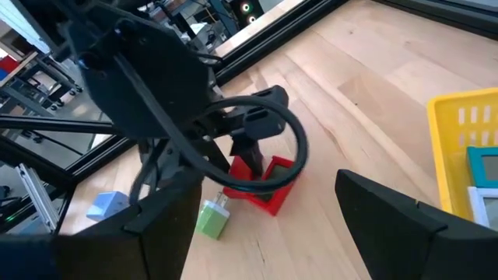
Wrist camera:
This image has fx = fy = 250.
the green charger block left-right relation to gripper	Left
the green charger block depth value	277 mm
Fingers up or down in cam image for the green charger block	Down
